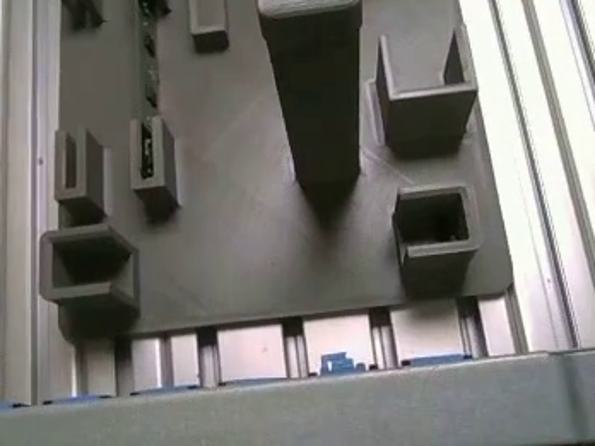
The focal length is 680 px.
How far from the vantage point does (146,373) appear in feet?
0.986

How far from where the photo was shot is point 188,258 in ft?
1.016

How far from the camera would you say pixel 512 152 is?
0.322 m

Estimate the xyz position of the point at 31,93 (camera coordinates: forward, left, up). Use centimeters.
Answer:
(35.8, 14.1, 6.9)

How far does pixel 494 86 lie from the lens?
335 millimetres

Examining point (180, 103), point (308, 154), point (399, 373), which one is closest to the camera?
point (399, 373)

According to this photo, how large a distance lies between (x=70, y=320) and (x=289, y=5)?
7.31 inches

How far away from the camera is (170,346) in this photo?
304mm

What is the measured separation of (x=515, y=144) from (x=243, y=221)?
134 millimetres

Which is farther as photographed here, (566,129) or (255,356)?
(566,129)

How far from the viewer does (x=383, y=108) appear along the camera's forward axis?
1.019 feet

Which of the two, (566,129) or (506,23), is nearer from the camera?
(566,129)

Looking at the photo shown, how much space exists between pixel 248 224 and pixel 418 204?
80 mm

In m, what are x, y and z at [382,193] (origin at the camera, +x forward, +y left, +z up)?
(0.314, -0.039, 0.013)

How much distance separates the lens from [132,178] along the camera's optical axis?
0.300 m

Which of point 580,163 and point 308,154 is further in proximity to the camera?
point 580,163

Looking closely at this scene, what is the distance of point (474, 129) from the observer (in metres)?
0.323

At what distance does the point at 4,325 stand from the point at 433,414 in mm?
255

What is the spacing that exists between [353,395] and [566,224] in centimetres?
22.0

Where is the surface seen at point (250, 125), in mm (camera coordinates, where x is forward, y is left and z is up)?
(329, 23, 47)

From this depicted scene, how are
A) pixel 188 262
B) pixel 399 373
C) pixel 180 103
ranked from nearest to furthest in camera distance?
pixel 399 373
pixel 188 262
pixel 180 103

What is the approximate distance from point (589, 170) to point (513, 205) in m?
0.040

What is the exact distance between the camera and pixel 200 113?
333 millimetres
